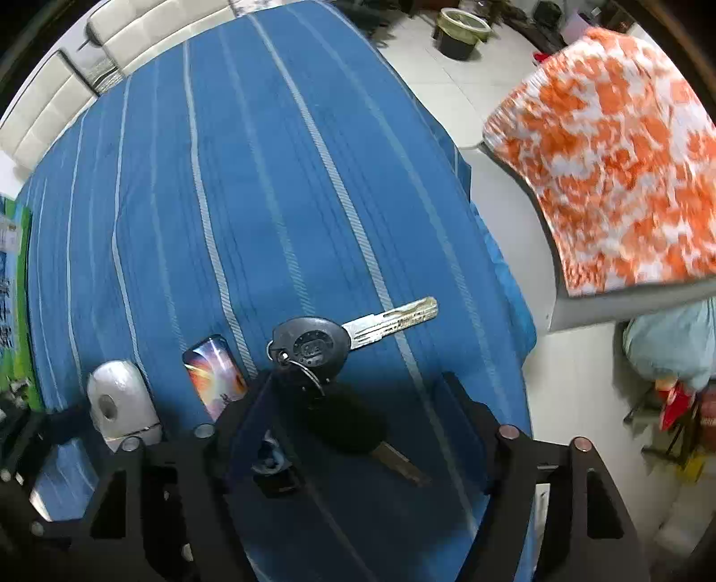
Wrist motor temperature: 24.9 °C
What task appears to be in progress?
Possibly picking up the keys
Work out how far the point near column 215, row 376 is from the camera's viewpoint. (in centimetres)
10.3 cm
Please report the distance between the lens and the black key fob near column 345, row 421. (in centimetres)
10.6 cm
Which lies at the greater depth: point column 523, row 408 or point column 582, row 279?
point column 582, row 279
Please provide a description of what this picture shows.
A black gripper is positioned above a table with a blue striped cloth, on which keys and several small objects lie, with cream chairs and an orange floral cloth nearby.
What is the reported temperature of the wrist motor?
The reported wrist motor temperature is 24.9 °C.
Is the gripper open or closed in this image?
The gripper is open.
